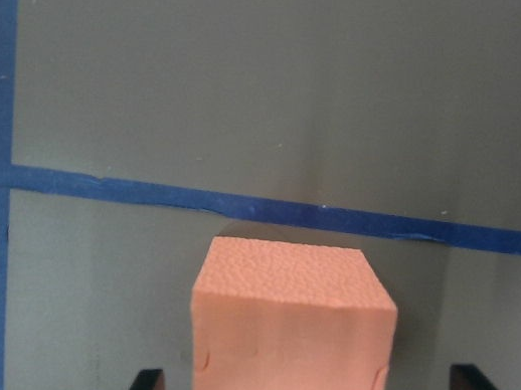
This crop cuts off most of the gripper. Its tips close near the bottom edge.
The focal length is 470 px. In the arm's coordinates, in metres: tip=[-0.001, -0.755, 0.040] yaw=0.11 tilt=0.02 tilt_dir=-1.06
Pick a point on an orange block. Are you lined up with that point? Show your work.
Orange block: pixel (292, 338)
Going straight down, the gripper lands at: (304, 377)
Offset right in the image ~ -0.005 m
Offset up in the image ~ 0.025 m
Image right, in the arm's axes = (cos(yaw), sin(yaw)) = (cos(0.11), sin(0.11)) = (0.994, 0.110)
Image up, in the arm's axes = (-sin(yaw), cos(yaw)) = (-0.110, 0.994)
Move = offset right * image right + offset up * image up = -0.005 * (0.994, 0.110) + 0.025 * (-0.110, 0.994) = (-0.008, 0.024) m
New position = tip + move = (-0.001, -0.755) + (-0.008, 0.024) = (-0.009, -0.731) m
Distance to move = sqrt((-0.008)**2 + 0.024**2) = 0.025 m
Lined up (within 0.02 m)? 0.025 >= 0.02, so no
